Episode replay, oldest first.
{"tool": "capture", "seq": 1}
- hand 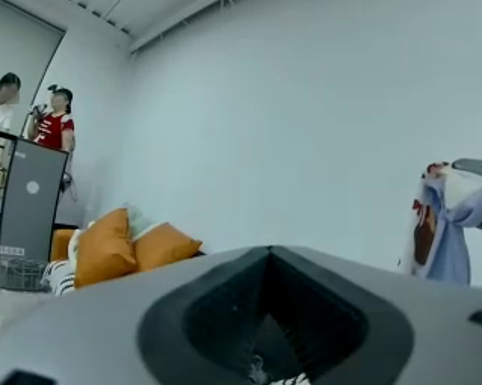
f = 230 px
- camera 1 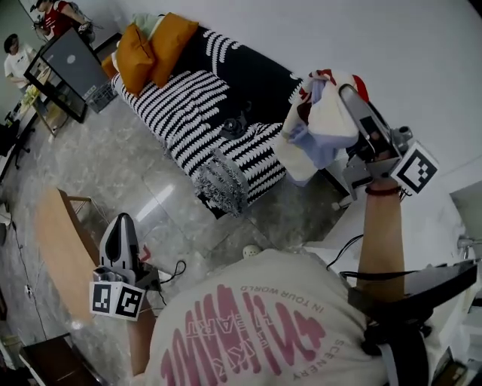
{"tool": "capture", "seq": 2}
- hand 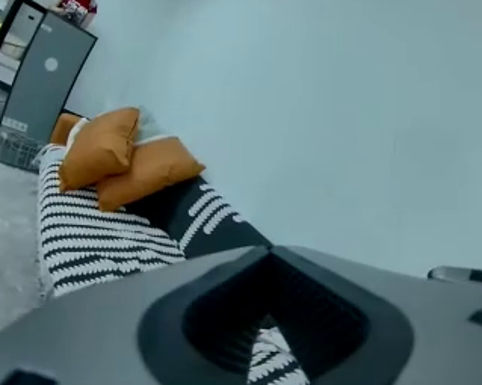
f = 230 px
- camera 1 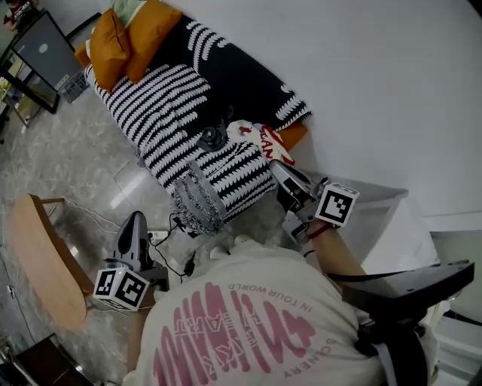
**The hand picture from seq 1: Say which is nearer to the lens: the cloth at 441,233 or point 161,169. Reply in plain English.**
The closer one is the cloth at 441,233.

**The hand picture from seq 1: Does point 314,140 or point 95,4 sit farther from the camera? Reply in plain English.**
Point 95,4, I'd say.

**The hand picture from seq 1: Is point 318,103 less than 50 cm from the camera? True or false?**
False

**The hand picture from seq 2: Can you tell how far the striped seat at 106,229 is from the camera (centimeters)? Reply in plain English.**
Estimated at 82.5 cm.

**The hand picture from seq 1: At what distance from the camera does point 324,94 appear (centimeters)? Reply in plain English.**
96.1 cm, roughly.

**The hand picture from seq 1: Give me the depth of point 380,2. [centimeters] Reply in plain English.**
77.9 cm, roughly.

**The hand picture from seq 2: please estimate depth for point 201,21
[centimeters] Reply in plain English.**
Somewhere near 154.8 cm.

